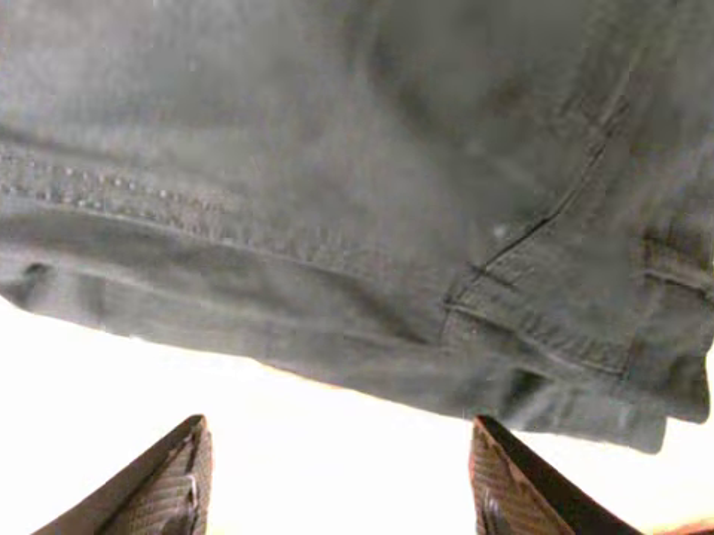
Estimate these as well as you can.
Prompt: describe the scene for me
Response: A dark grey piece of clothing with visible seams and stitching lies across a bright white surface. Two dark gripper fingers poke in from the bottom left and bottom right, and neither is holding anything. The image is a bit blurry and the surface is overexposed.

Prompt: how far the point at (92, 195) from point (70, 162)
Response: ~1.1 centimetres

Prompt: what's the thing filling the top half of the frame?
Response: a dark grey garment, looks like denim

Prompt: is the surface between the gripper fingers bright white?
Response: yes, it's nearly blown out

